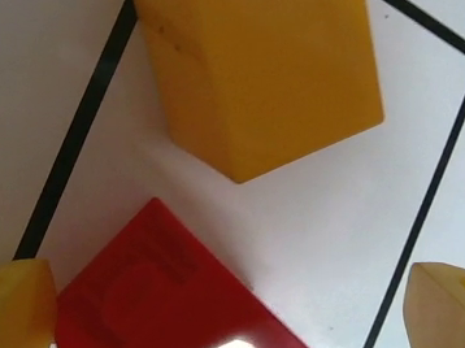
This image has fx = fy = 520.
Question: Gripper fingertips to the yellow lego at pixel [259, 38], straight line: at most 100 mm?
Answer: Yes.

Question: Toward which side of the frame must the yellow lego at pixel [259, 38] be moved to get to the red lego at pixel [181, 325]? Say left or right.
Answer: Left.

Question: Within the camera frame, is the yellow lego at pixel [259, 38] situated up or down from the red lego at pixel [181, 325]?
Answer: Up.

